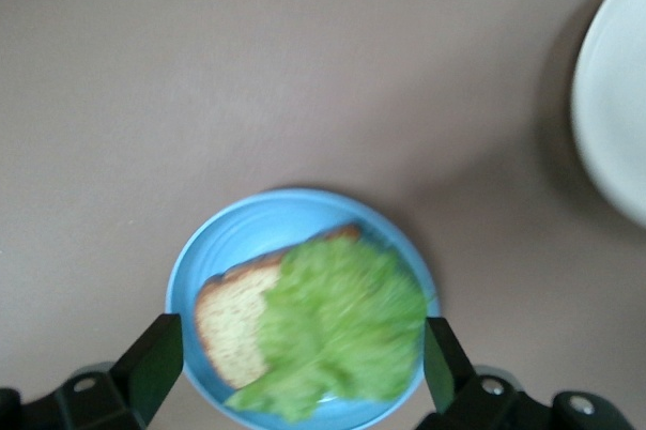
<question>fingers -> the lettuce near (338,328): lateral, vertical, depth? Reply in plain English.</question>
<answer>I'd say 1.4cm to the right, 6.0cm down and 11.4cm forward.</answer>
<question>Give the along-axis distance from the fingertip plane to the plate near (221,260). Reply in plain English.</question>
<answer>It's 14.4cm.</answer>
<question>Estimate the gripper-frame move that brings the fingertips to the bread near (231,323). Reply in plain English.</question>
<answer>Using the gripper's own axes, the move from the fingertips to the bread near (231,323) is 6.6cm to the left, 6.9cm down and 14.1cm forward.</answer>
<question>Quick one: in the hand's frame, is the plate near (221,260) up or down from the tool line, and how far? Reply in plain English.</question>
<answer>In gripper coordinates, the vertical correction needed to align with the plate near (221,260) is 2.1cm down.</answer>
